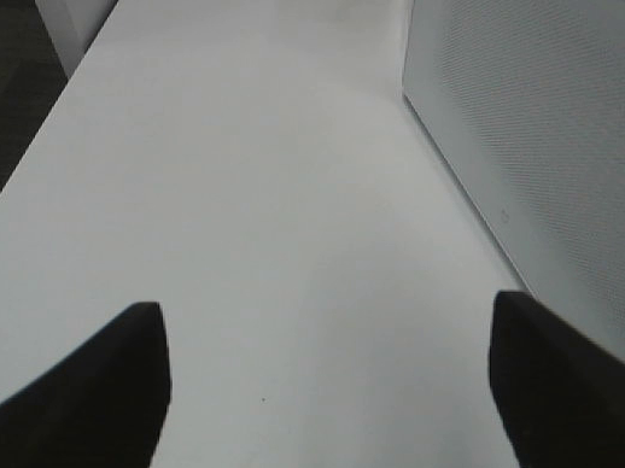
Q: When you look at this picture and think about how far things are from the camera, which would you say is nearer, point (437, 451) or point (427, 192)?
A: Point (437, 451).
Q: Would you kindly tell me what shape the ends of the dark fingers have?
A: The ends of the dark fingers look blunt and angular.
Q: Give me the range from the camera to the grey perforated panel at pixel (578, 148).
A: 30.9 centimetres.
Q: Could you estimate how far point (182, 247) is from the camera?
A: 44.6 centimetres.
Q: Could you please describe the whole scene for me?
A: A plain, pale surface fills most of the view, with a grey, finely textured panel along the right side. Two dark gripper fingers reach in from the bottom corners, and there is a dark area in the top left corner. No loose objects are resting between the fingers.
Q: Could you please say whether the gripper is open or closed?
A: The gripper is open.
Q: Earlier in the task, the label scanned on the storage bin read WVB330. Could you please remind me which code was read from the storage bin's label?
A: It was WVB330.
